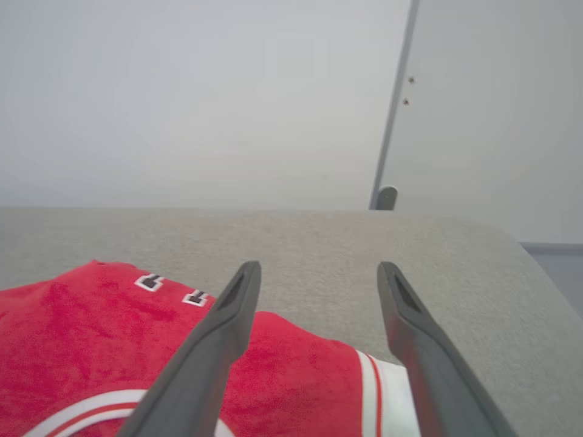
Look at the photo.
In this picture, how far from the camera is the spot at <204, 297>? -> 22.0 cm.
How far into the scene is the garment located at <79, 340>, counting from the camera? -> 19.3 cm.
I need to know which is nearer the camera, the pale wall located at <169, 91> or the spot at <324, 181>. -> The pale wall located at <169, 91>.
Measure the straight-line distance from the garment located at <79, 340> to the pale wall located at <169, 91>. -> 41.3 cm.
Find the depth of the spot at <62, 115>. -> 51.7 cm.
